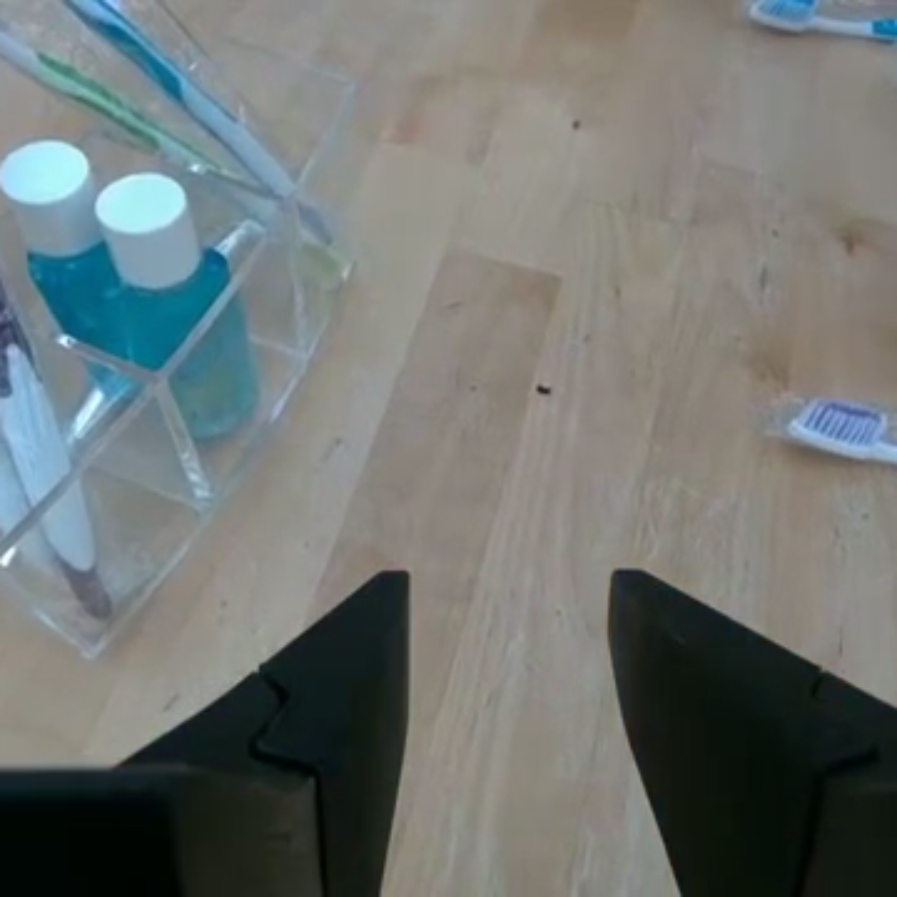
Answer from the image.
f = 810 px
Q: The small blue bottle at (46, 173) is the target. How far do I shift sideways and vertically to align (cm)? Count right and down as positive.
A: -10.8, -5.4
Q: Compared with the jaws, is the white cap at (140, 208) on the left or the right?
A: left
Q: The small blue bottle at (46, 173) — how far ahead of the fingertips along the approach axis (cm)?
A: 11.7
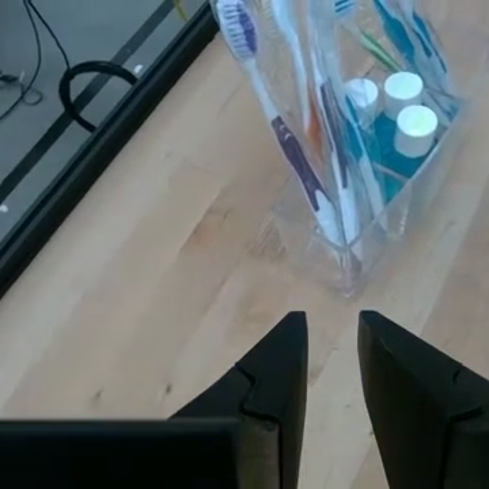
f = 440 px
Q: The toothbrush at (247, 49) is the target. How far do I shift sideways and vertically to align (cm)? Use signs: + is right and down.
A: -3.1, -7.4
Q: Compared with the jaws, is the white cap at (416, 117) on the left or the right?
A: right
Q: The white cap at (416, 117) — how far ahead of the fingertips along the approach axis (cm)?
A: 16.0
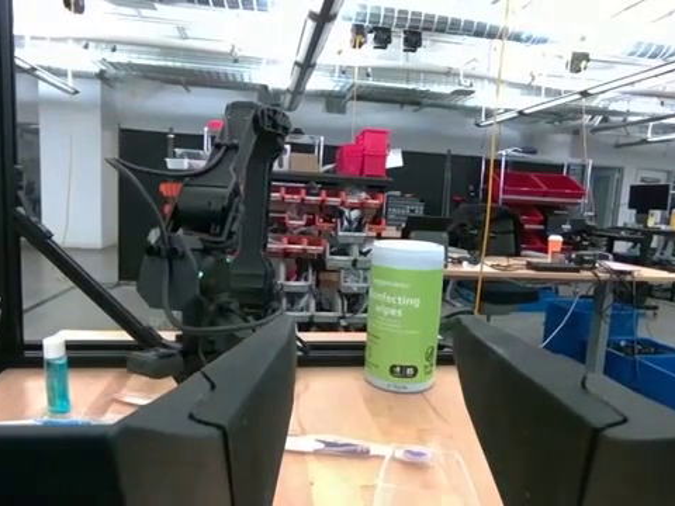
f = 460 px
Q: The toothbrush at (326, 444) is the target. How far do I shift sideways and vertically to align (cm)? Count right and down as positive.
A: -1.6, +31.7
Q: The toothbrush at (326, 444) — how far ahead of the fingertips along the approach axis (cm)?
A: 30.0
